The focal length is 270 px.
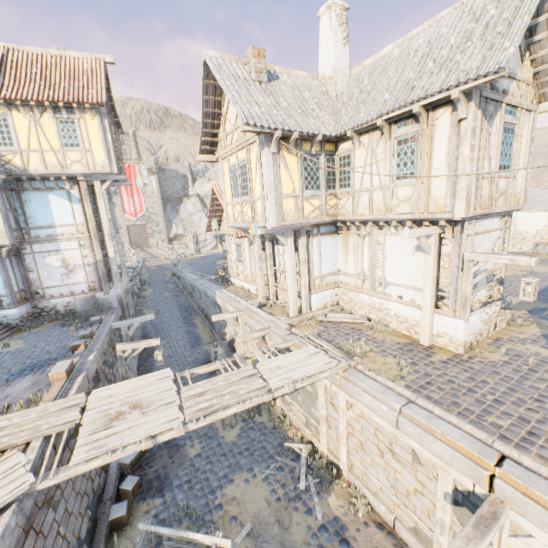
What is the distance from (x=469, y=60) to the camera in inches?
258

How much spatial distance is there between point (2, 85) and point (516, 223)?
32.4 m

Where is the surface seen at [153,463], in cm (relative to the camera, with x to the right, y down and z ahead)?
(-398, 627, 906)

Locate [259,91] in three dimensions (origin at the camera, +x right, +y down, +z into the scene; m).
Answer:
(-0.49, -6.35, 9.52)

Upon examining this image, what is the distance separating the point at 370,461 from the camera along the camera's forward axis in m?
7.18

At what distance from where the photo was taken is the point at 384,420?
6316 mm

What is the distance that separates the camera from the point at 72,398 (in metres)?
7.00

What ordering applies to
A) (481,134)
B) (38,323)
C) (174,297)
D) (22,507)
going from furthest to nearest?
1. (174,297)
2. (38,323)
3. (481,134)
4. (22,507)

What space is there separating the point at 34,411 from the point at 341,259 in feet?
36.1

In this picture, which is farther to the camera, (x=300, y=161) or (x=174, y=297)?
(x=174, y=297)

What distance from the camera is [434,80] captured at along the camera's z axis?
7137 millimetres

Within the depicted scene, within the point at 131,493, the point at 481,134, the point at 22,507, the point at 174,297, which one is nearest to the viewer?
the point at 22,507

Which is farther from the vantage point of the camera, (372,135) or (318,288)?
(318,288)

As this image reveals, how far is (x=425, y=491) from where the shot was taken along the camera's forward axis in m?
5.84

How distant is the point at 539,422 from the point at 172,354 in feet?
50.6

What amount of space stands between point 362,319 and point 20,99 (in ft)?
55.2

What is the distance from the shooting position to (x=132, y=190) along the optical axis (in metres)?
44.6

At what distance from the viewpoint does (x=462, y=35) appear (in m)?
7.20

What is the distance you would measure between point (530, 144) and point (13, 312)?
21247 millimetres

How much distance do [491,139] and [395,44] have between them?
17.7 feet

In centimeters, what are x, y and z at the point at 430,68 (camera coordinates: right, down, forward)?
(432, -567, 758)

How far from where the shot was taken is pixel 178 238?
163 ft

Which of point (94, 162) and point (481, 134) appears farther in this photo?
point (94, 162)
